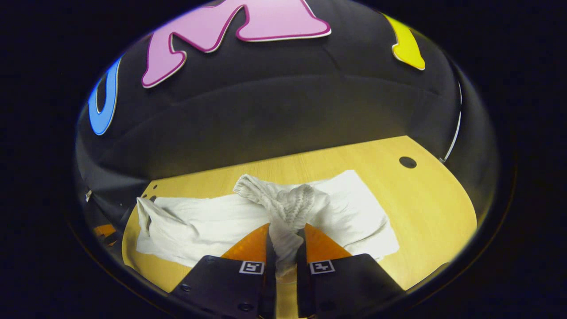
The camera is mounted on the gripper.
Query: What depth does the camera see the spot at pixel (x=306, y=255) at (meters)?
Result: 0.076
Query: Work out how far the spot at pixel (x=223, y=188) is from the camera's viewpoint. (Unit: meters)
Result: 0.335
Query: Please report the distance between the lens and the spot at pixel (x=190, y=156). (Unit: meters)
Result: 0.351
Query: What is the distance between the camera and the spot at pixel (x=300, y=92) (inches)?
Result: 10.0
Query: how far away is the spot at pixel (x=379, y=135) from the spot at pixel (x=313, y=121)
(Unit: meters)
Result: 0.248
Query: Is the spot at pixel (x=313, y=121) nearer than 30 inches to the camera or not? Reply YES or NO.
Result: YES
